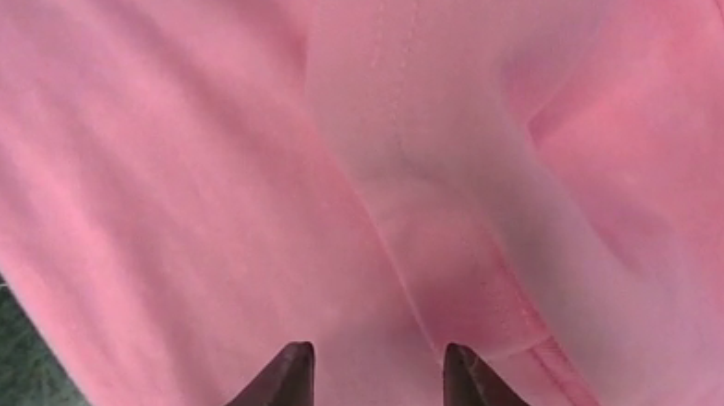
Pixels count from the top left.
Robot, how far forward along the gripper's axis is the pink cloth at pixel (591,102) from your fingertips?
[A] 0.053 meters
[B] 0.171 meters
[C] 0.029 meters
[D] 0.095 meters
A
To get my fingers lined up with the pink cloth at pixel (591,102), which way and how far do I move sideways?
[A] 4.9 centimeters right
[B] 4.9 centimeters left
A
